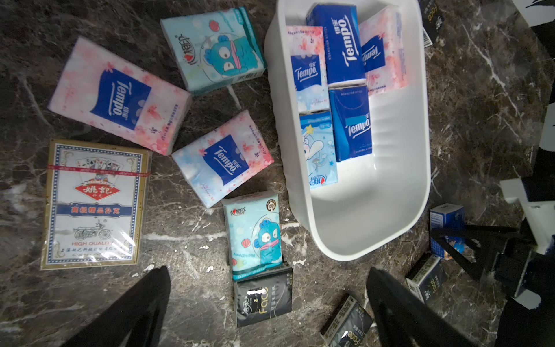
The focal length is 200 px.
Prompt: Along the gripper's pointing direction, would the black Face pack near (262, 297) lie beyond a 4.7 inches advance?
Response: No.

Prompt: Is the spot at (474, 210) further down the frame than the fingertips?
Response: No.

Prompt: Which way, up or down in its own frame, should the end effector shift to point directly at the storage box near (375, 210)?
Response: Down.

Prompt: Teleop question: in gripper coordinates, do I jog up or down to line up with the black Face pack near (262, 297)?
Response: Down.

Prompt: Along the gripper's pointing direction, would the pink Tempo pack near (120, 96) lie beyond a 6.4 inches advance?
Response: No.

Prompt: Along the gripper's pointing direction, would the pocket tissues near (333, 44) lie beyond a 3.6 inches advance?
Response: Yes.

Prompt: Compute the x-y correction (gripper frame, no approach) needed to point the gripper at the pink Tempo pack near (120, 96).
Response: 4.2 inches to the left, then 2.7 inches up.

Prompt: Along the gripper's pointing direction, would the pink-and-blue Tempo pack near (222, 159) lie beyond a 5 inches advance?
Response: No.

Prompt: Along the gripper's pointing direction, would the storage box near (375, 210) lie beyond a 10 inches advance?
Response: No.

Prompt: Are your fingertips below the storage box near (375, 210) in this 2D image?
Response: Yes.

